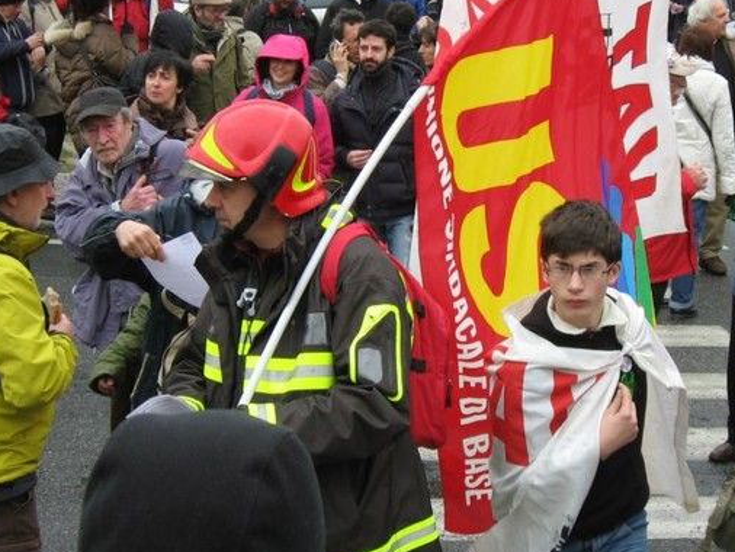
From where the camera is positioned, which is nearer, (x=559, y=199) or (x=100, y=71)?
(x=559, y=199)

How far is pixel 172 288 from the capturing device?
15.3 ft

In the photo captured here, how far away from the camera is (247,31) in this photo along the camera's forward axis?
11.4 m

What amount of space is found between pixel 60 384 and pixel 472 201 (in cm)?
120

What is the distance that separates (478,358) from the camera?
4.22m

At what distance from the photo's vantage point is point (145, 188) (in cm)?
572

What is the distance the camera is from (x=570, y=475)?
3.84 metres

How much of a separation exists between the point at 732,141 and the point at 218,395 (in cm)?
620

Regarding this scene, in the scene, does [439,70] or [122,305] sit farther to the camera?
[122,305]

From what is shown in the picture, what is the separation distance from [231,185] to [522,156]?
1.08 meters

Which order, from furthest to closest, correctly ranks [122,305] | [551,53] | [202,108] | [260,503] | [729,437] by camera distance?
[202,108]
[729,437]
[122,305]
[551,53]
[260,503]

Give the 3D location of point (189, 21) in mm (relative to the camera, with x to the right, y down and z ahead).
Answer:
(-1215, -1742, 10844)

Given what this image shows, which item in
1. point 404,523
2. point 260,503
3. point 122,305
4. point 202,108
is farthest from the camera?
point 202,108

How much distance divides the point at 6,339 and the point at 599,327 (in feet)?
4.97

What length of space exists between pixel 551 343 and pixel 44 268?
7.36 m

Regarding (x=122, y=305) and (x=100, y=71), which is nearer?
(x=122, y=305)

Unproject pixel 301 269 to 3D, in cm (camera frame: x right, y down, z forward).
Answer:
(-15, -1, 356)

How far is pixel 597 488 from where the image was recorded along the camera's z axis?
13.0 feet

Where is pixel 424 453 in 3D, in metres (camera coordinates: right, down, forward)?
(0.27, 0.82, 7.34)

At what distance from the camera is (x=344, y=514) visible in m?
3.48

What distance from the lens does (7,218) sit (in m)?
4.39

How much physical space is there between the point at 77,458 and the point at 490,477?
349cm

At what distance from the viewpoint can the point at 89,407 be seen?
7.92 m
